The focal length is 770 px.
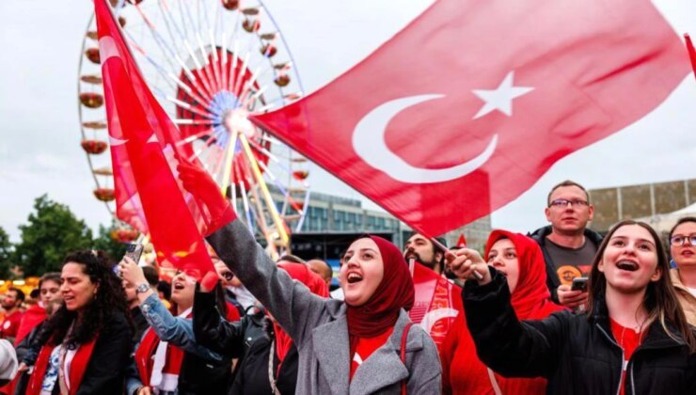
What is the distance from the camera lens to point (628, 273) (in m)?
2.71

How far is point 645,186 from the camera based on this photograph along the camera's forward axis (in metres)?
29.1

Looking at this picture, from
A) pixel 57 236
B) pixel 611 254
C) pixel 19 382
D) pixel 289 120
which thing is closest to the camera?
pixel 611 254

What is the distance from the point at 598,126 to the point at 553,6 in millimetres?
649

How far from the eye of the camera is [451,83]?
367cm

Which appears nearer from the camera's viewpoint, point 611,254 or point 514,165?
point 611,254

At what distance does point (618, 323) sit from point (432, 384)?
71 cm

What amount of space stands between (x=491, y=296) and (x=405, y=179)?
3.22 feet

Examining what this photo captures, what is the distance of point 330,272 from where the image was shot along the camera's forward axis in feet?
21.2

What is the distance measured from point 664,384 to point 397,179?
4.49ft

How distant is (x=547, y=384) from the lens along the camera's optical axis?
277cm

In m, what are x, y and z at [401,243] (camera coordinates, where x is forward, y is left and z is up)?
(34.31, -2.37, -2.04)

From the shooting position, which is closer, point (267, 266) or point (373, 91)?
point (267, 266)

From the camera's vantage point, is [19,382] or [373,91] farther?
[19,382]

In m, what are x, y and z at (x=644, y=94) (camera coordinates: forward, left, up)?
(3.77, -1.46, 0.51)

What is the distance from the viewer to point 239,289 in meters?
6.36

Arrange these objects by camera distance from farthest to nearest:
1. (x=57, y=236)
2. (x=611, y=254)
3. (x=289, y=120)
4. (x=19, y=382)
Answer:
(x=57, y=236), (x=19, y=382), (x=289, y=120), (x=611, y=254)

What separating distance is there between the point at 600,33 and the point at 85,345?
10.5ft

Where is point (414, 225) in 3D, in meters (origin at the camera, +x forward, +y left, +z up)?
(3.05, -0.26, -0.11)

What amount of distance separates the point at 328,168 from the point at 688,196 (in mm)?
27480

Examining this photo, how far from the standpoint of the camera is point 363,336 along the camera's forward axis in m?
3.00

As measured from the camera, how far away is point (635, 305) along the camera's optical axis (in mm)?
2727

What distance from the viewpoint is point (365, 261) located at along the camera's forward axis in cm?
308
